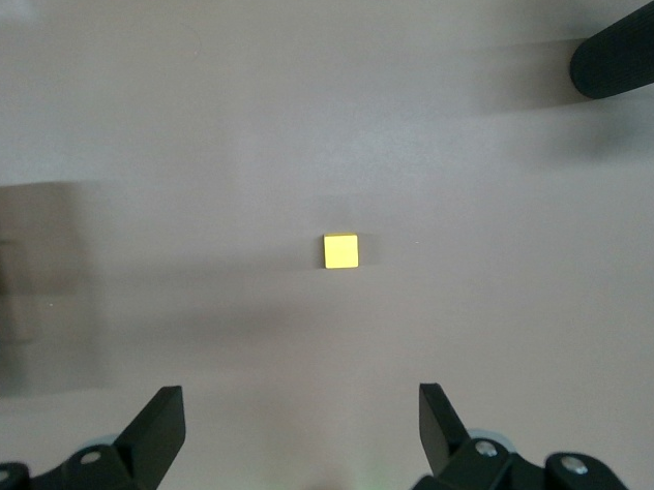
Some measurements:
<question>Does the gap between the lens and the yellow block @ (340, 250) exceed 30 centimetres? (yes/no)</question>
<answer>Yes</answer>
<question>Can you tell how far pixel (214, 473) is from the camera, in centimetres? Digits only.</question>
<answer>72</answer>
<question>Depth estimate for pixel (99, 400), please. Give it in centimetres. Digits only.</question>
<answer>70</answer>
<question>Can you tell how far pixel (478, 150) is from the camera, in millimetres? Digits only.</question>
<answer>648</answer>
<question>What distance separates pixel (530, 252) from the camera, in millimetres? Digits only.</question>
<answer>671</answer>
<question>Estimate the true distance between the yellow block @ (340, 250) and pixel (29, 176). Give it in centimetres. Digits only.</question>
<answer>52</answer>
